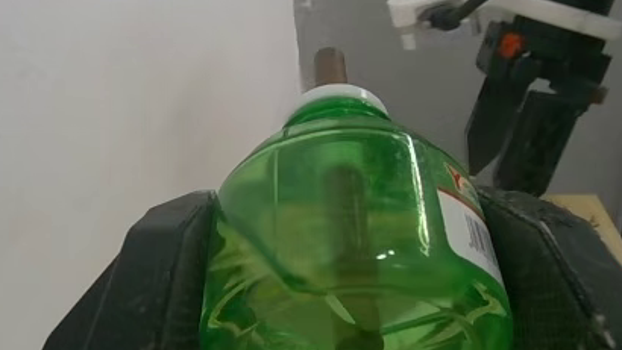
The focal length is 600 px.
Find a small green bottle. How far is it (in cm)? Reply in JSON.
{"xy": [357, 306], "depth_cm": 7.5}
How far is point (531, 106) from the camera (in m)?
0.285
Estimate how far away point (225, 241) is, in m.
0.083
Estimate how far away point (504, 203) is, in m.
0.085
